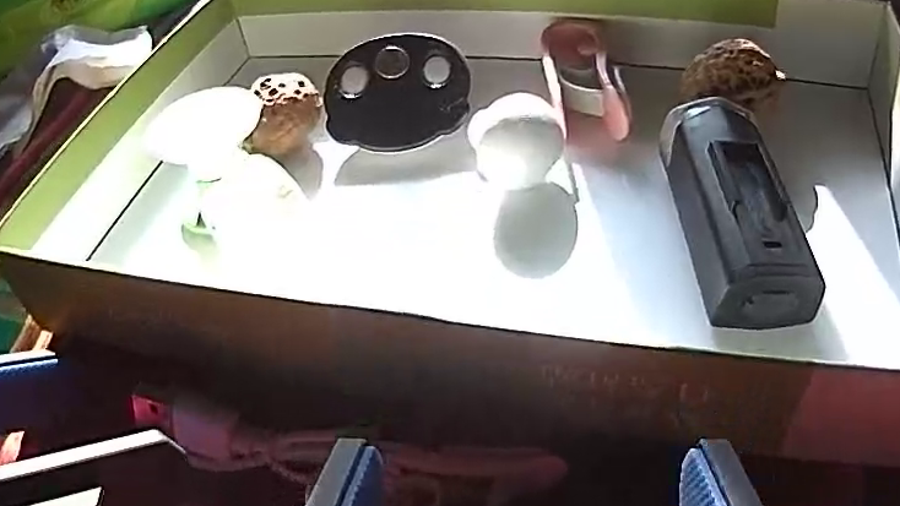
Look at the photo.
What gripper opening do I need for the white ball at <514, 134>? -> About 0.025 meters across.
